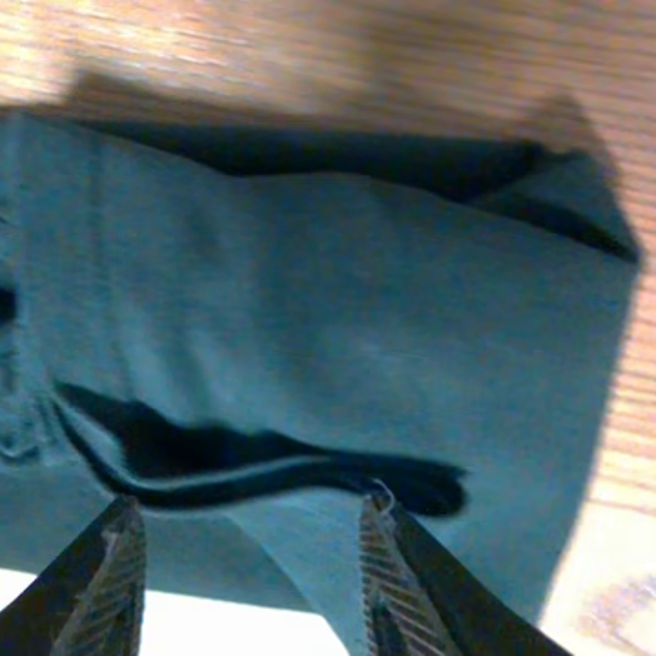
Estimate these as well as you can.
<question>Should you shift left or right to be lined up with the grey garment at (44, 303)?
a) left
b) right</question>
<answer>a) left</answer>
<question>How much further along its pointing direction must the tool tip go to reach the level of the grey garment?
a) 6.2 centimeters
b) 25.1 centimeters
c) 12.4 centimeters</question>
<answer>a) 6.2 centimeters</answer>
